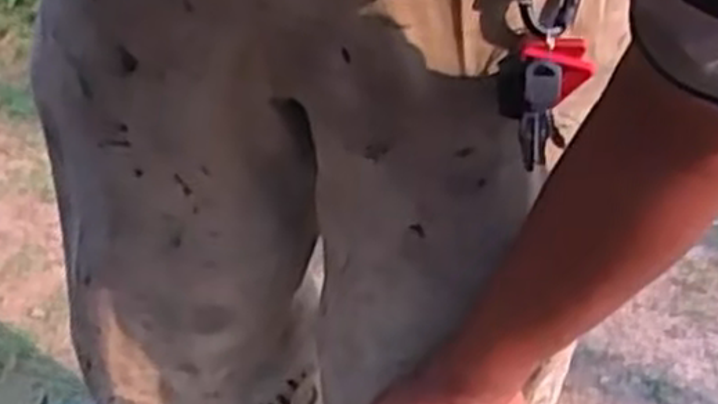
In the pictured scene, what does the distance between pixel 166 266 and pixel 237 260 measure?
0.159 feet

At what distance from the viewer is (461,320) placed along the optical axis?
1.914 feet

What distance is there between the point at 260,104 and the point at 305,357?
0.322m

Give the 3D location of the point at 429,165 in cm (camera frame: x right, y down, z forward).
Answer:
(3.9, -2.0, 55.8)

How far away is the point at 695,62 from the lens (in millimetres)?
333

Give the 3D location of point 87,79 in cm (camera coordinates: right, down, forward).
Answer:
(-16.7, -7.6, 65.4)

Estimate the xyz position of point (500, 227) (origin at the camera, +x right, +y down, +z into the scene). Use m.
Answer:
(0.079, 0.014, 0.559)

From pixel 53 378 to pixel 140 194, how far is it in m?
0.781

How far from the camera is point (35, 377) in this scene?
136.8 cm

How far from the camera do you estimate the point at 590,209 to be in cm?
46.7

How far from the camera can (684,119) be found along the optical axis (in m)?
0.409

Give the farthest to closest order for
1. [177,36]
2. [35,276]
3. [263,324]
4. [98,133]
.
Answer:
1. [35,276]
2. [263,324]
3. [98,133]
4. [177,36]

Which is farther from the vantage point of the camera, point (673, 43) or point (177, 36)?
point (177, 36)

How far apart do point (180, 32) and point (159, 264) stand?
181 millimetres

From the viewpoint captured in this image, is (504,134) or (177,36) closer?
(504,134)

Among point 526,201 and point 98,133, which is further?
point 98,133

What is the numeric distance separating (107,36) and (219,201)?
12.1 cm

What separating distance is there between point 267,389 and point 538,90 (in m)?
0.422

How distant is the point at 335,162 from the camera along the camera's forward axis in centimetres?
58.2

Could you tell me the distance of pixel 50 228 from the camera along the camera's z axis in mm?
1710

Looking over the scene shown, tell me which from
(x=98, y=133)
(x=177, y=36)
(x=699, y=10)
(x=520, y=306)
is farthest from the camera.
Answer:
(x=98, y=133)

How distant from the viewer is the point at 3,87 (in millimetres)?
2135

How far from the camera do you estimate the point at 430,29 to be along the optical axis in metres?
0.527
